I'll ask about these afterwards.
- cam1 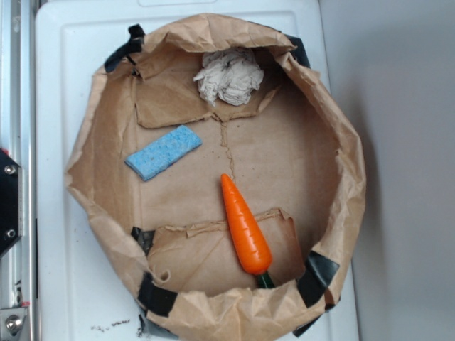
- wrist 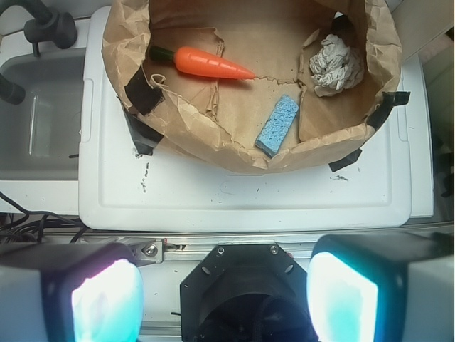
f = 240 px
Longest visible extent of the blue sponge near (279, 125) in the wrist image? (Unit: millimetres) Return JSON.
{"estimate_mm": 67}

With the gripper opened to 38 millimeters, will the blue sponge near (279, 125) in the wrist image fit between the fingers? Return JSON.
{"estimate": true}

